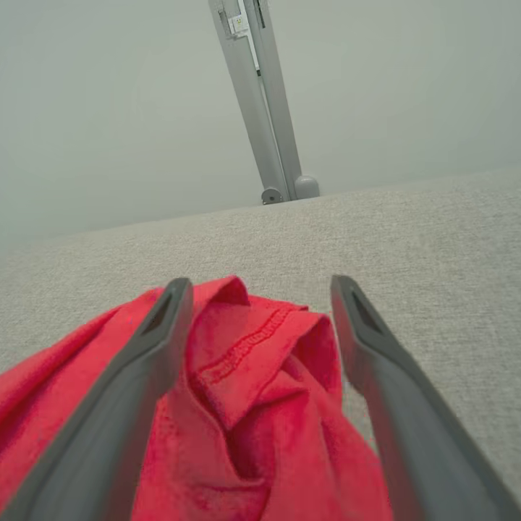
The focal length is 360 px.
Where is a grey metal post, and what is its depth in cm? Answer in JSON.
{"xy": [259, 101], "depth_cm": 53.3}
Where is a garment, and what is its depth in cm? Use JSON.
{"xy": [234, 405], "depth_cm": 10.4}
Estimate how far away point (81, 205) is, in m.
0.732
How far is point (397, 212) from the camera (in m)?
0.248
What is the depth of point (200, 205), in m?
0.668
